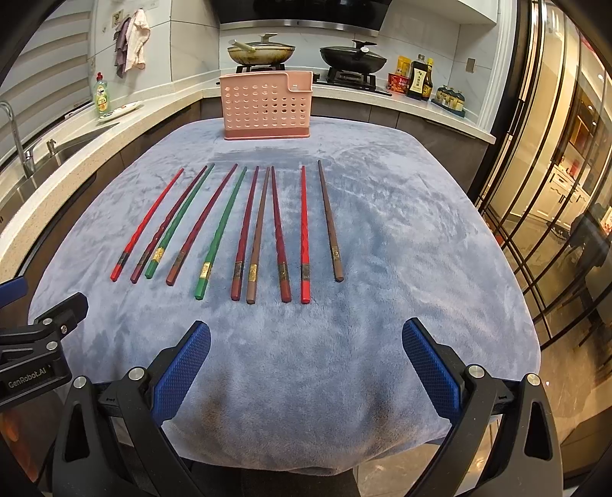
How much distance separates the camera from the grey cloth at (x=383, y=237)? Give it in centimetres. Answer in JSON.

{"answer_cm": 25.6}

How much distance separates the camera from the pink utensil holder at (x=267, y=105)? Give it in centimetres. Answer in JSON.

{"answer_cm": 39.5}

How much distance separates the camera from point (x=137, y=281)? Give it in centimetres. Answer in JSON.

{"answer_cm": 19.9}

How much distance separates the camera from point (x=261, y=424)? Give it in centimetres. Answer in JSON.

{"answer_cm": 13.0}

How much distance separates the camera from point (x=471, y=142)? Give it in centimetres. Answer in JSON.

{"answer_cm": 81.5}

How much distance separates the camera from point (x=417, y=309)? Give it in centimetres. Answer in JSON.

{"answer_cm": 19.8}

